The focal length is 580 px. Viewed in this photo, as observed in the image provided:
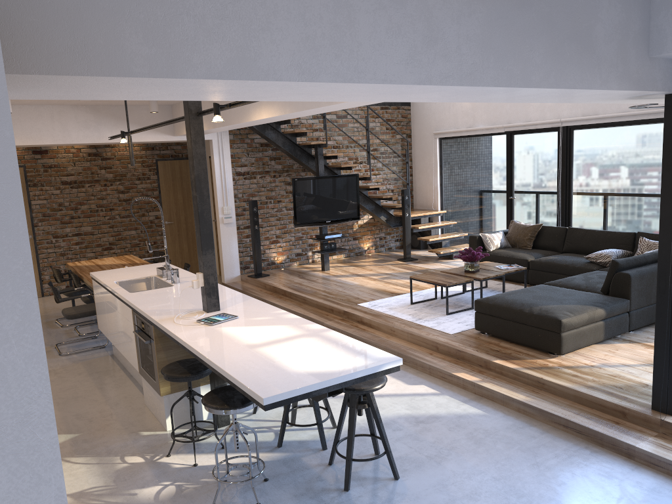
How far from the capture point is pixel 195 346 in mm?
3503

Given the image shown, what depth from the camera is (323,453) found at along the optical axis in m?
3.96

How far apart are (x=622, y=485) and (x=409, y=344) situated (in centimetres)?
263

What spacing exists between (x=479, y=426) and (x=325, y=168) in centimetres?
607

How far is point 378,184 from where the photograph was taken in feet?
35.1

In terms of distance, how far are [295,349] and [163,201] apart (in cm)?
773

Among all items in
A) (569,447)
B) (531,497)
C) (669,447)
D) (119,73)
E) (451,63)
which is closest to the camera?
(119,73)

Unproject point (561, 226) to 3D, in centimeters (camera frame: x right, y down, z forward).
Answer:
(330, -51, 852)

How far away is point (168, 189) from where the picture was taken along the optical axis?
10.4 m

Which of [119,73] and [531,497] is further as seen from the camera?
[531,497]

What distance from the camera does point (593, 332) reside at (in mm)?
5130

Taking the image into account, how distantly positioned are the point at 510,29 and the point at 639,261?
3824 mm

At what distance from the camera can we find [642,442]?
145 inches

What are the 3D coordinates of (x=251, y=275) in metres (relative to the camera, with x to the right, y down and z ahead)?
(-1.33, 0.24, 9.19)

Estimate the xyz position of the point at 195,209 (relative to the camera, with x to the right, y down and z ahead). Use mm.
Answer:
(-1013, -369, 4187)

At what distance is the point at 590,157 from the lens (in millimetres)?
8030

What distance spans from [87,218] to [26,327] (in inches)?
374

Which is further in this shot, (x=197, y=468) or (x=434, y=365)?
(x=434, y=365)

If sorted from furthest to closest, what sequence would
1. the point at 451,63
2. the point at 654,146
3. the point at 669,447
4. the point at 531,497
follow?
the point at 654,146 → the point at 669,447 → the point at 531,497 → the point at 451,63

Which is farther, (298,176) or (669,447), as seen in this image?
(298,176)

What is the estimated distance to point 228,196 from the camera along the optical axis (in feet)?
30.1

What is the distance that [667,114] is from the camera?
11.7 feet

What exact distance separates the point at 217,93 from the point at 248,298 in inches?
101
